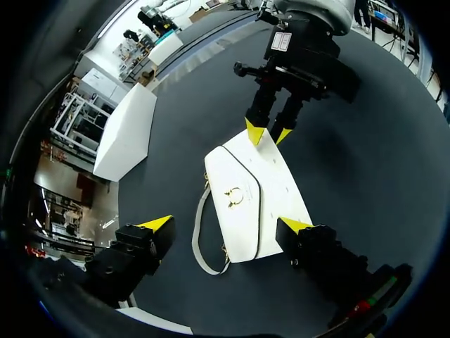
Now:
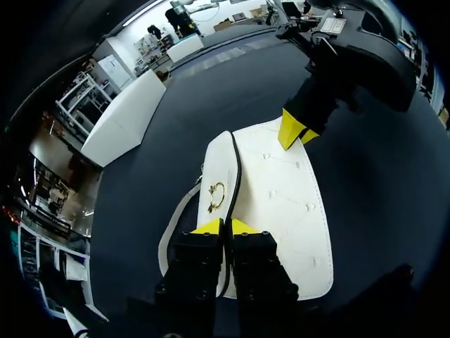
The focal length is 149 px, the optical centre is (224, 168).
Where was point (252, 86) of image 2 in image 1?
[235, 87]
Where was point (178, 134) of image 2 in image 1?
[179, 144]
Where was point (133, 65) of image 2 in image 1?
[117, 72]
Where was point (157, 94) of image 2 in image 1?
[150, 104]
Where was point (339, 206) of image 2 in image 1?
[315, 190]
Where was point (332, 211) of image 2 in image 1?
[309, 195]
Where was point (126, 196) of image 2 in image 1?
[146, 205]
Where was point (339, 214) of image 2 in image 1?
[315, 197]
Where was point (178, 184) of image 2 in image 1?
[188, 188]
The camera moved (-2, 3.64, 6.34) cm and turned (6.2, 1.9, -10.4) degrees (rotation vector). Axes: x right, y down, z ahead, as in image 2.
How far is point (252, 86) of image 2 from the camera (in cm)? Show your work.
Same point in image 1: (235, 87)
Lens distortion: too large to triangulate
Depth by eye ≈ 36.0 cm
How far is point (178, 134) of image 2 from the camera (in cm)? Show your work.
Same point in image 1: (179, 144)
Lens distortion: small
With the camera's turn undone = (179, 144) rotated by (-6.2, -1.9, 10.4) degrees = (178, 152)
Disparity in y = 152 - 134 = 18 px
Pixels from centre = 152 - 168 = -16 px
Depth = (focal length * move down - pixels from centre * move ahead) / disparity = (149 * 3.64 - (-16) * 6.34) / 18 = (542.36 - (-101.44)) / 18 = 643.8 / 18 = 35.8 cm
